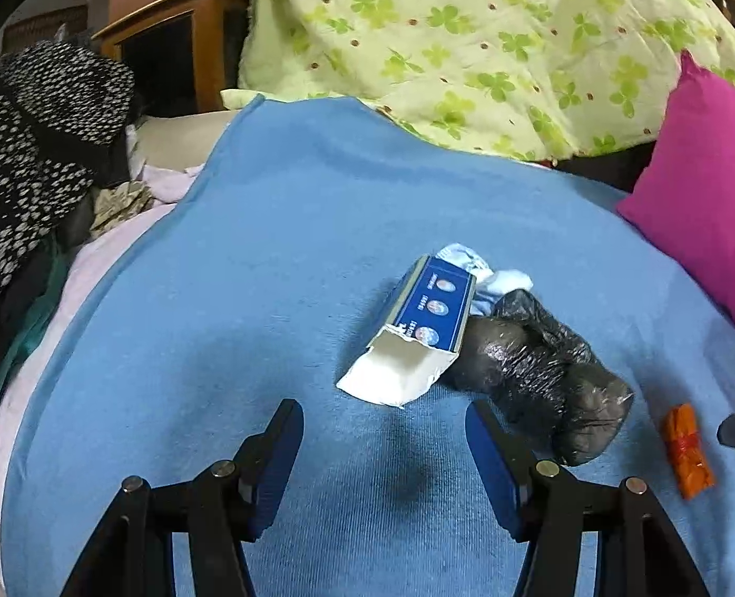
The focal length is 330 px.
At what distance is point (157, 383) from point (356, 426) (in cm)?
13.9

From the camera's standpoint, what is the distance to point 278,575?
0.106 meters

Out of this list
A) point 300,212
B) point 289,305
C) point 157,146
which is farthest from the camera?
point 157,146

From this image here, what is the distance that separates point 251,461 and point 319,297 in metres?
0.173

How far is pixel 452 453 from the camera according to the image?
156mm

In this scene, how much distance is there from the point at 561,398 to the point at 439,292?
9.1 centimetres

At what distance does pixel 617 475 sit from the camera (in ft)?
0.436

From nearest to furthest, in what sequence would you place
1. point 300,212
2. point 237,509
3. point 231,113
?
point 237,509 < point 300,212 < point 231,113

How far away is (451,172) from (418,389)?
1.212 feet

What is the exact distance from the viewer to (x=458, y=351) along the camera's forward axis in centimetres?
15.2

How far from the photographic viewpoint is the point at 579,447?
0.407 ft

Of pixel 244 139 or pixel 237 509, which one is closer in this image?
pixel 237 509

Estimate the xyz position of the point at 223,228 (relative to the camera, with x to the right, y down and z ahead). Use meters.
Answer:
(-0.157, -0.078, 0.323)

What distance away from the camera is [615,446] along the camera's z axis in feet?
0.485

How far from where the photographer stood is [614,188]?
556 millimetres

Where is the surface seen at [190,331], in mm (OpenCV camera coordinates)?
(-133, 22, 216)

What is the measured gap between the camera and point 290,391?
0.602ft

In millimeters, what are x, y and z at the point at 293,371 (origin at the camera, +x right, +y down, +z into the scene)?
(-46, 45, 195)

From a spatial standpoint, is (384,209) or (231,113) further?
(231,113)

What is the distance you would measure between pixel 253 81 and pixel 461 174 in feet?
2.349

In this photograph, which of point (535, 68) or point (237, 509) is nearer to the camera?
point (237, 509)

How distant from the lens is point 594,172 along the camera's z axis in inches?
25.36

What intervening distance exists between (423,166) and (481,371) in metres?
0.365
